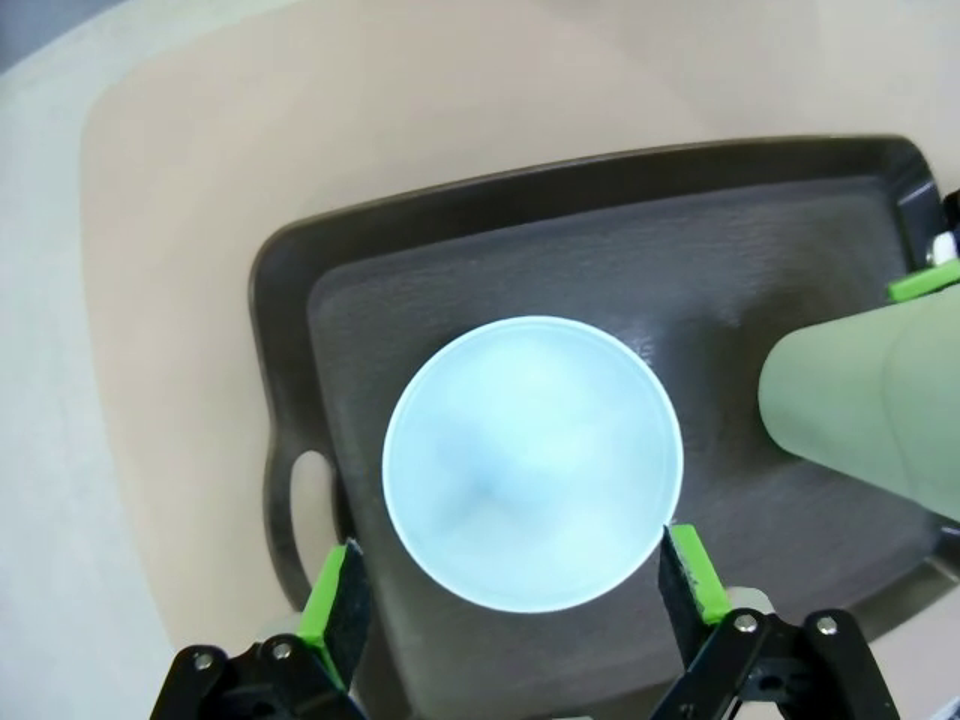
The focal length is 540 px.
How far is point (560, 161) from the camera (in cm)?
24.7
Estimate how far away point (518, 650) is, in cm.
24.7
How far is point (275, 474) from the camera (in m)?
0.24
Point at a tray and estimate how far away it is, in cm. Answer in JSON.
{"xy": [701, 251], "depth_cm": 25.8}
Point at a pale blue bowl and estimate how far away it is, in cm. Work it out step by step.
Pixel: (534, 450)
Edge pixels: (532, 317), (532, 611)
Size in pixels = 611 - 317 = 294 px
Real size ~ 12.1 cm
Distance from the camera = focal length * real size / size in pixels = 540 * 12.1 / 294 = 22.2 cm
